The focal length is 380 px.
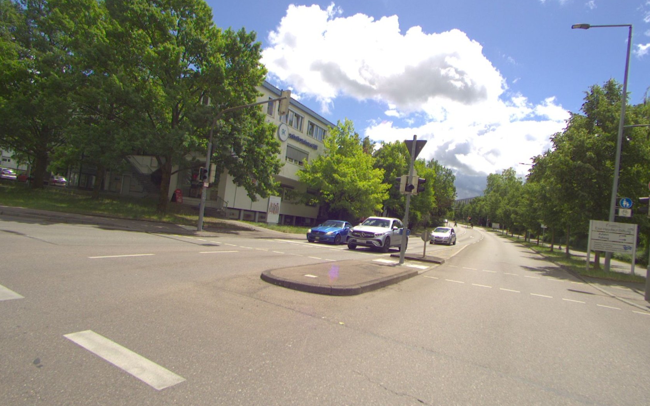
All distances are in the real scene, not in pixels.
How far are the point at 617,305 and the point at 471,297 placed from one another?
4.16 meters

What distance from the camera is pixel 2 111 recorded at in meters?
19.4

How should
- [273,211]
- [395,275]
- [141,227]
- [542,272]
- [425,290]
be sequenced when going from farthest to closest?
[273,211] > [141,227] > [542,272] > [395,275] > [425,290]

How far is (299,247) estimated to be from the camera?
16379 millimetres

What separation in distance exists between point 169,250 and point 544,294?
9.82 metres

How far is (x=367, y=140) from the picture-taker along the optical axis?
48.4 m

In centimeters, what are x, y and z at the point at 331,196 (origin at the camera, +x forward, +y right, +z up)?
(3936, 68, 63)

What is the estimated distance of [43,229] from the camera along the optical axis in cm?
1215

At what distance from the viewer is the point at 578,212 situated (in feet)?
56.2

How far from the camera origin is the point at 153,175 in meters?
38.7

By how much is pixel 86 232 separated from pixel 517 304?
41.9 feet

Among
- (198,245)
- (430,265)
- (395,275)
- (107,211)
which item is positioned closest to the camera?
(395,275)

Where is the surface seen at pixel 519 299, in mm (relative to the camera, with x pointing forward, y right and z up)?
(8519, 4420, -2108)

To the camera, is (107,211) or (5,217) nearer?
(5,217)

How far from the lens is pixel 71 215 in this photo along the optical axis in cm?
1701

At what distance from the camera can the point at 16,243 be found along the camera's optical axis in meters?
8.67

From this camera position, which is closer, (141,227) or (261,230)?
(141,227)

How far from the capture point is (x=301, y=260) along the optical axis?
36.4 ft

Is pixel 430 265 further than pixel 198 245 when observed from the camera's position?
Yes

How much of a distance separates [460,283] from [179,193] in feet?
81.0

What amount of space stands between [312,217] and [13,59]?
86.8 feet

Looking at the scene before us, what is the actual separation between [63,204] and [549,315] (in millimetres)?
22489

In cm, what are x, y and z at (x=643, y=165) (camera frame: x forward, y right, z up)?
(1623, 1398, 160)
